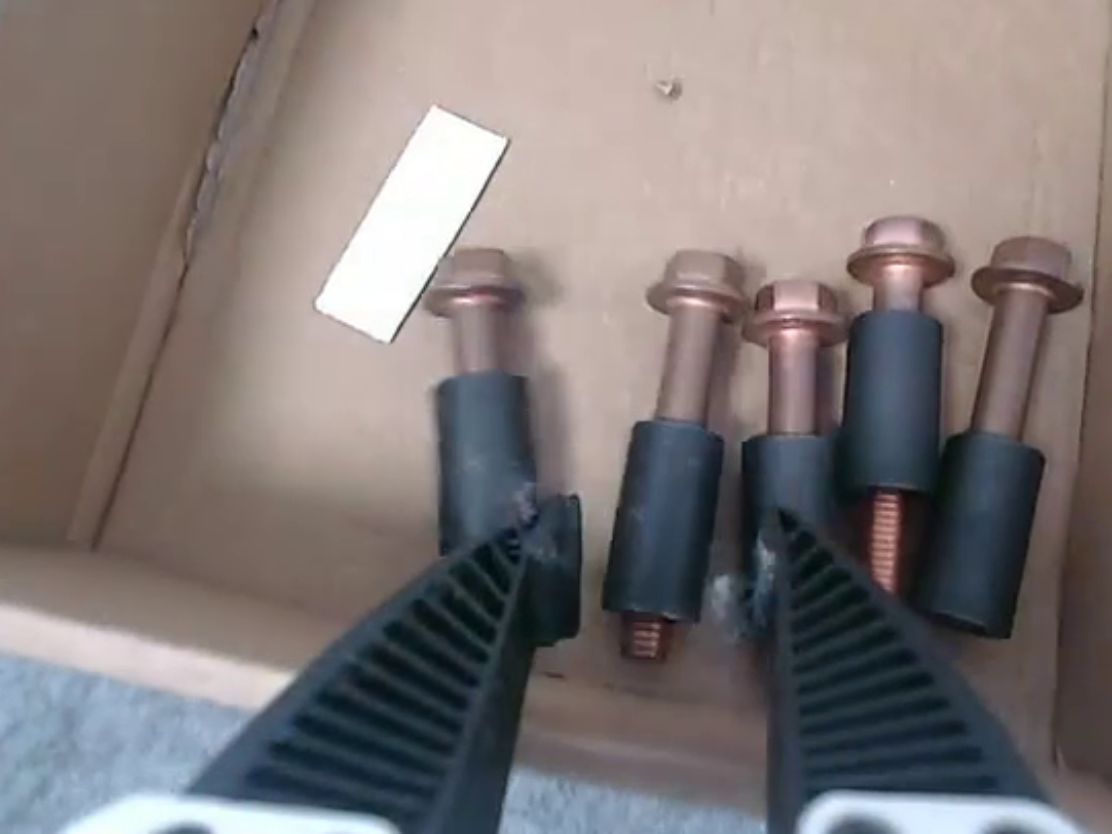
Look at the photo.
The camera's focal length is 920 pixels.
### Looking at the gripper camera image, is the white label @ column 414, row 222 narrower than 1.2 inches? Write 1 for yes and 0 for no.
1

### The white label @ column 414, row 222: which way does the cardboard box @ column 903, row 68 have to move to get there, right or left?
left

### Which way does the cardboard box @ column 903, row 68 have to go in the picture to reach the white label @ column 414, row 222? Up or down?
down

